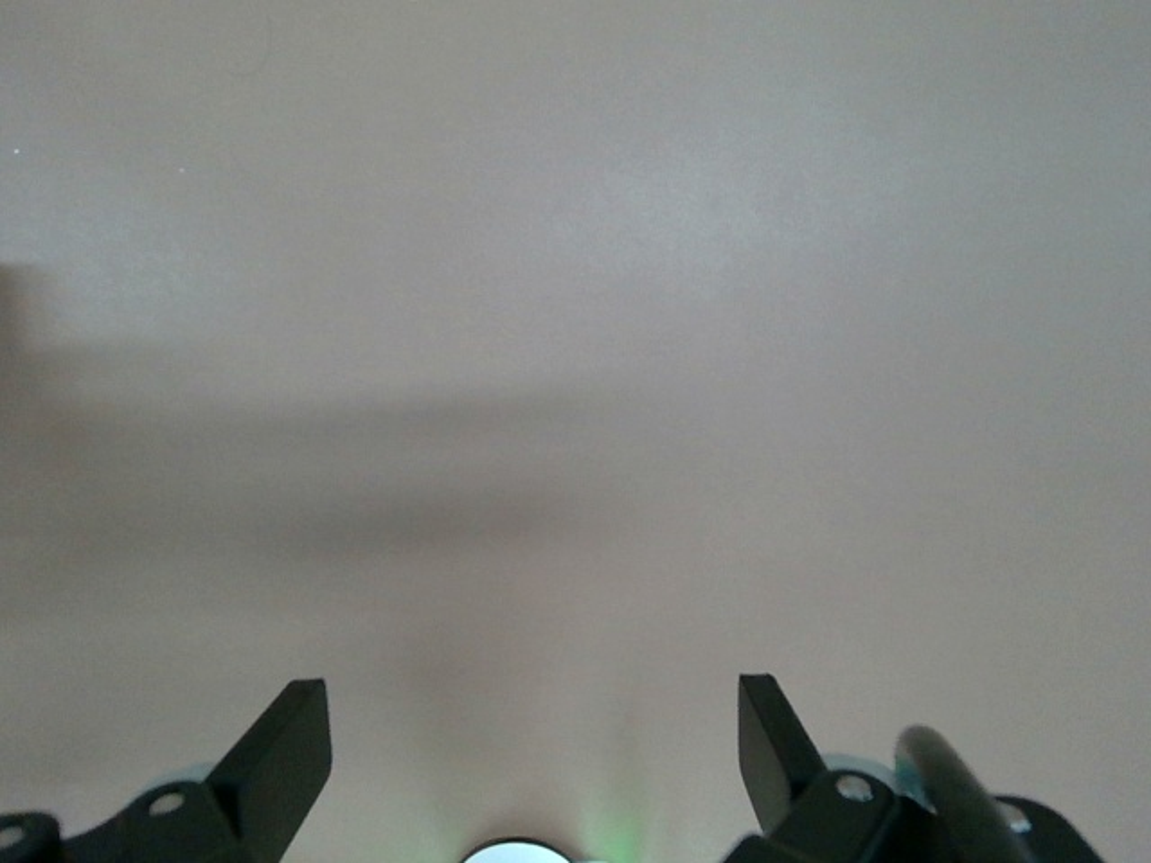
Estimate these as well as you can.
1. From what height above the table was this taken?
It's 61 cm up.
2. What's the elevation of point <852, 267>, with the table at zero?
Its height is 0 cm.
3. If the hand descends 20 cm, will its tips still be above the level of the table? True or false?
true
